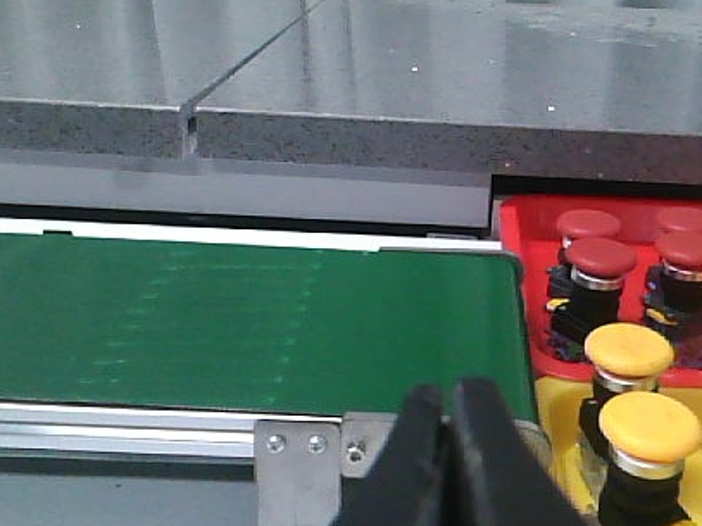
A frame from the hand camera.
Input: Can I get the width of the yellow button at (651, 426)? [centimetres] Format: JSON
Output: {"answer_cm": 3.7}
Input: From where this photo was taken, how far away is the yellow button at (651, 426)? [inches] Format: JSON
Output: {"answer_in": 12.5}
